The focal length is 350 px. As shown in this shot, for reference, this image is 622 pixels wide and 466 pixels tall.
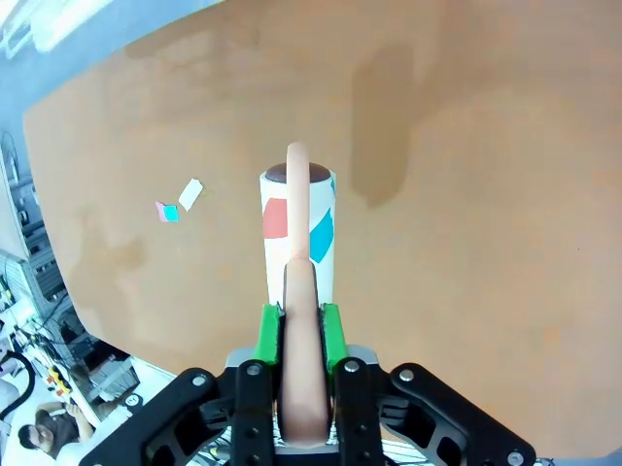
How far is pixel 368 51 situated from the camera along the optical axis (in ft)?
0.92

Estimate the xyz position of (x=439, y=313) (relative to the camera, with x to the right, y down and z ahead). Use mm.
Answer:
(137, 78, 354)

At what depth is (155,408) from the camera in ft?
0.30

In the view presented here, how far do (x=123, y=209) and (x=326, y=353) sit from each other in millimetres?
510

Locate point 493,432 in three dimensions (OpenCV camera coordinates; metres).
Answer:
(0.051, 0.054, 0.079)

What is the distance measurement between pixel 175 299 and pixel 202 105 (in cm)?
31.7

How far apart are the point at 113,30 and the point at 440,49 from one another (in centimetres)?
189.2

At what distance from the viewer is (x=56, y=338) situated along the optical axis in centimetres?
141.7

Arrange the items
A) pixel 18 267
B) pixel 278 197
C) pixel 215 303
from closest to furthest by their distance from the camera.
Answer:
pixel 278 197
pixel 215 303
pixel 18 267

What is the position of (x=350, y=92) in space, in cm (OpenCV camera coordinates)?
(3.6, -13.6, 30.4)

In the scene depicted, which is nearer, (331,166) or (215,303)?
(331,166)

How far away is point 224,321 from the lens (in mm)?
506

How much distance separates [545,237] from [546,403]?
227 mm

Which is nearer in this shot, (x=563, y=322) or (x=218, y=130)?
(x=563, y=322)

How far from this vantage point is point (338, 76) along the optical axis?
0.991 ft

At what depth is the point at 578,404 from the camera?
1.027ft

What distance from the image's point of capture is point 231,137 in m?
0.38

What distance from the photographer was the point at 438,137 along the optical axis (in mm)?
287

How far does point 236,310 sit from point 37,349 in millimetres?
2003

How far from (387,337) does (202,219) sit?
0.28 meters

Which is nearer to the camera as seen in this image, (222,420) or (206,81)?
(222,420)

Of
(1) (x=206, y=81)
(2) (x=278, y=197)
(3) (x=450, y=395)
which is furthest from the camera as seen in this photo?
(1) (x=206, y=81)

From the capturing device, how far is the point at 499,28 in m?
0.23
